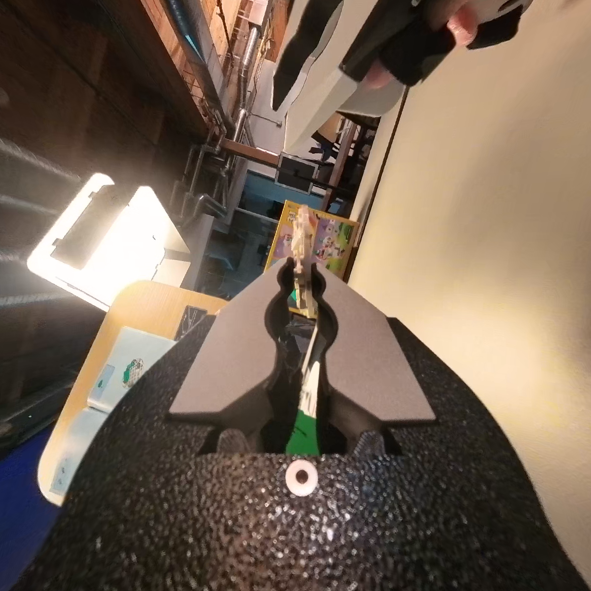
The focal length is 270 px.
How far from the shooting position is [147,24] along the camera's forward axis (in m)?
2.62

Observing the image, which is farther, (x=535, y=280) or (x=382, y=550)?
(x=535, y=280)

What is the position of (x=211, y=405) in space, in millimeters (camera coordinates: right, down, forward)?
(-21, 27, 67)

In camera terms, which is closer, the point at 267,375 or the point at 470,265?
the point at 267,375

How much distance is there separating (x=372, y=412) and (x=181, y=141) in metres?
5.71

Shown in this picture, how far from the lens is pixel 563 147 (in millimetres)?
123

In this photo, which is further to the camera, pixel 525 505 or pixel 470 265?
pixel 470 265

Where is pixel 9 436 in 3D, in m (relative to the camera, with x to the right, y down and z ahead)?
(-1.323, 0.648, 1.254)

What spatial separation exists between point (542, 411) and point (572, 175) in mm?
101

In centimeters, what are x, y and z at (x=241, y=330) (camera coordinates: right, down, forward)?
(-1.8, 1.2, 9.0)

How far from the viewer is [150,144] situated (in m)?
3.79

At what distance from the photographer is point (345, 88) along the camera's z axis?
13.7 centimetres

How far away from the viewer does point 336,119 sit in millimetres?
2473

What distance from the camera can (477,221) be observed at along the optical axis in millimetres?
168

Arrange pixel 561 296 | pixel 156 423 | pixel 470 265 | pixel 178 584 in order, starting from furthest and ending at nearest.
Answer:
pixel 470 265 > pixel 561 296 > pixel 156 423 > pixel 178 584

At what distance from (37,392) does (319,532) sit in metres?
3.98

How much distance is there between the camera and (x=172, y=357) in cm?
8.0

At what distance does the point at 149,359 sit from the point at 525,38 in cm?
52.9

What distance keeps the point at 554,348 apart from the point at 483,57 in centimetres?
25.9

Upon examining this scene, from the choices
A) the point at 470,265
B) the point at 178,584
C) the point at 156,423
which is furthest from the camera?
the point at 470,265

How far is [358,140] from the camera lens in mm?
2117

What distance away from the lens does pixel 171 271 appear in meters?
0.71

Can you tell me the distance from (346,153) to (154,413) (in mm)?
2462
